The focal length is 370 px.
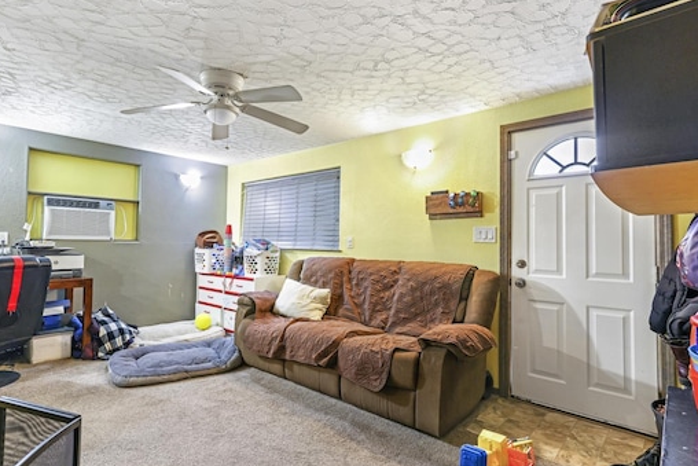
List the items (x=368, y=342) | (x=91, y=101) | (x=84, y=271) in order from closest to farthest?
(x=368, y=342)
(x=91, y=101)
(x=84, y=271)

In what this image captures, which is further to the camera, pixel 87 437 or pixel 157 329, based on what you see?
pixel 157 329

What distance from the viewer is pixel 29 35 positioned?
6.77ft

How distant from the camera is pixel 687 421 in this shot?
0.81 m

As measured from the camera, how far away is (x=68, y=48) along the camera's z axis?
7.24 ft

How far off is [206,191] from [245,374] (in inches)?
117

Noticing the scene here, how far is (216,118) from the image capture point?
2.53 metres

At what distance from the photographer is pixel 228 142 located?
417 cm

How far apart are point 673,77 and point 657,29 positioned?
7cm

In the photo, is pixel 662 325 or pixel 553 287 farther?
pixel 553 287

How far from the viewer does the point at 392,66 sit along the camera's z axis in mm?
2415

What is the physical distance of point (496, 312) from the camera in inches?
114

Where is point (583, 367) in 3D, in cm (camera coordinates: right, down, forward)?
(158, 91, 256)

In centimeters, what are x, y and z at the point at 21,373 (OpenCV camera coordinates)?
(-267, 114, 290)

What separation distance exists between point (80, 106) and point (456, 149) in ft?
10.5

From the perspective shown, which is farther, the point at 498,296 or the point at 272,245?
the point at 272,245

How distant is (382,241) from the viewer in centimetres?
367

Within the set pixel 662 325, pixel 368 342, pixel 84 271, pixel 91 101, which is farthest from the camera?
pixel 84 271

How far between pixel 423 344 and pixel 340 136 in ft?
8.01

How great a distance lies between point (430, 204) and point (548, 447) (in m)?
1.92

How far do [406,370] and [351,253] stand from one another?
1.85 metres

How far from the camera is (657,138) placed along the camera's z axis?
54 centimetres

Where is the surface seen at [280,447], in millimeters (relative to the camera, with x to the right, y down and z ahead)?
(-372, 1165, 1978)
